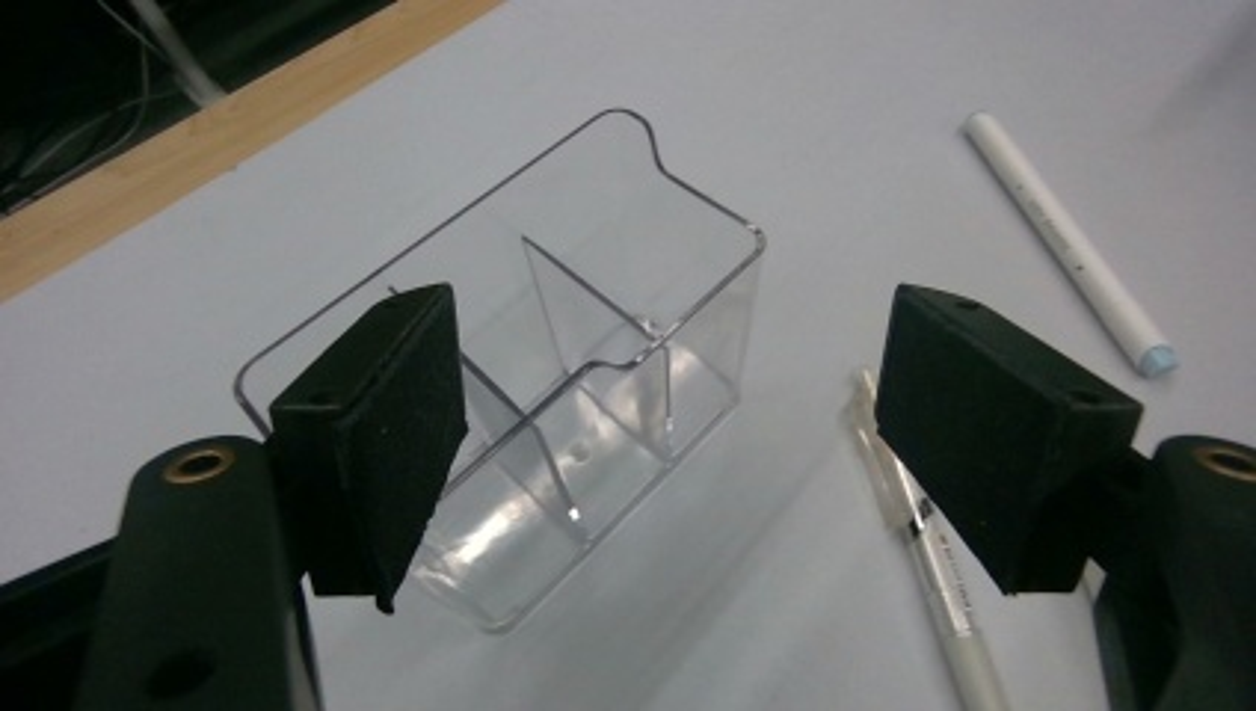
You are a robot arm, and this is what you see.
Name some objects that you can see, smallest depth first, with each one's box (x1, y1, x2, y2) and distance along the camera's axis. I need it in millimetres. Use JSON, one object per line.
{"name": "clear plastic organizer", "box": [234, 110, 764, 631], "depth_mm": 144}
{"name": "white pen", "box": [847, 367, 1007, 711], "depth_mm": 215}
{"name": "white marker", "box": [963, 113, 1179, 376], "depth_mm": 246}

